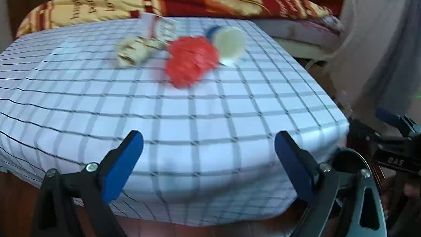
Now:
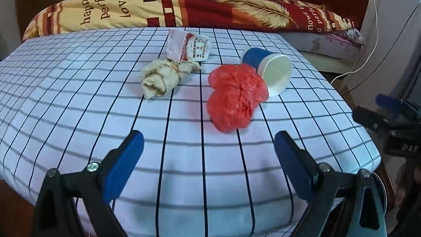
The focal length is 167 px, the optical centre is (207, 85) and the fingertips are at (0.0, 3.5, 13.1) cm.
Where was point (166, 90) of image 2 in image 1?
[137, 60]
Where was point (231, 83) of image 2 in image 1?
[185, 48]
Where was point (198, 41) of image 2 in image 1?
[166, 23]
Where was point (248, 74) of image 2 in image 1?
[200, 41]
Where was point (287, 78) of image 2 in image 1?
[242, 49]
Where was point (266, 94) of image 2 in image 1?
[217, 58]
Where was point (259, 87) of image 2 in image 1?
[209, 52]
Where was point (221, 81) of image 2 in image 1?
[177, 48]
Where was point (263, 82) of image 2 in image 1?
[214, 48]
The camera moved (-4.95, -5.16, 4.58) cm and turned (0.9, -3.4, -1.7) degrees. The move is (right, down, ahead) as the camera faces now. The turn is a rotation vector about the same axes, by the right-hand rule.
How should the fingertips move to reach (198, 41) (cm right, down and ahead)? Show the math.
In image 1: (166, 23)
Lens distortion: too large to triangulate
Depth by eye ≈ 30.1 cm
Right of the camera ≈ -1.7 cm
Down from the camera ≈ -8.3 cm
Offset = (right, down, depth) − fingertips = (-1.7, -8.3, 30.1) − (0.0, 3.5, 13.1) = (-1.7, -11.8, 17.0) cm
Is that point where the fingertips would close? no
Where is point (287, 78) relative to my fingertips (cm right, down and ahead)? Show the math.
In image 1: (242, 49)
Lens distortion: too large to triangulate
Depth by eye ≈ 26.5 cm
Right of the camera ≈ 13.9 cm
Down from the camera ≈ -1.2 cm
Offset = (right, down, depth) − fingertips = (13.9, -1.2, 26.5) − (0.0, 3.5, 13.1) = (13.9, -4.7, 13.4) cm
Is that point where the fingertips would close? no
